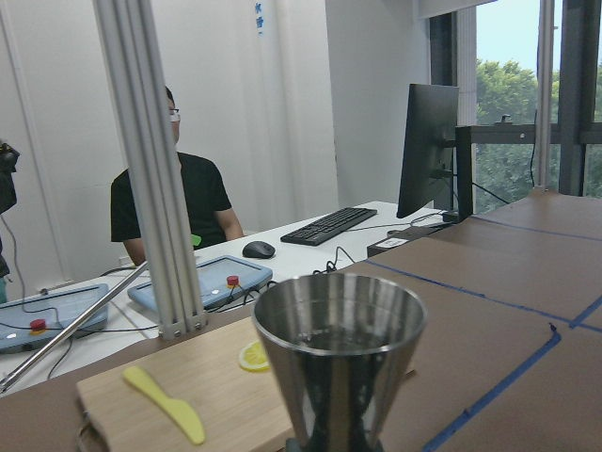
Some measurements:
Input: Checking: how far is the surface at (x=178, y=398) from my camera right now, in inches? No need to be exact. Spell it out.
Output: Nineteen inches
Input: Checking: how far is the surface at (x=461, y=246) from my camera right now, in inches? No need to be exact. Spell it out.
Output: Thirty-five inches
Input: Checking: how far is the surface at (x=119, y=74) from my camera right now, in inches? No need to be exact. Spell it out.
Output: Twenty-two inches
